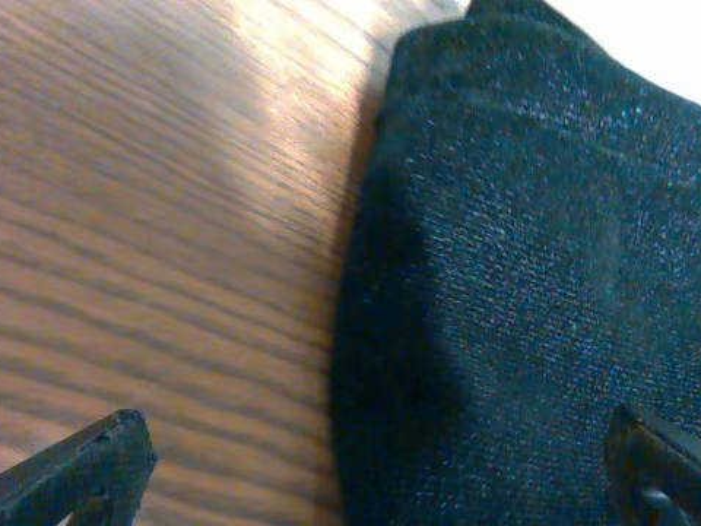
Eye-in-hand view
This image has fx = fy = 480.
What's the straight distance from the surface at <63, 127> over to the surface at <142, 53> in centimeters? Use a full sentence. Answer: The surface at <142, 53> lies at a distance from the surface at <63, 127> of about 3.8 cm.
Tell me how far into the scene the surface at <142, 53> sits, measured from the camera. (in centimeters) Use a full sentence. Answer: The surface at <142, 53> appears at a camera distance of 16.3 cm.
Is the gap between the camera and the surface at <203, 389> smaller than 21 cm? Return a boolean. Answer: true
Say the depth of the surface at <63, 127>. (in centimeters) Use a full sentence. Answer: The range from the camera to the surface at <63, 127> is 14.6 cm.
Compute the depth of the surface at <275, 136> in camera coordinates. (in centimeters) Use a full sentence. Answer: From where the picture was taken, the surface at <275, 136> is about 18.3 cm away.
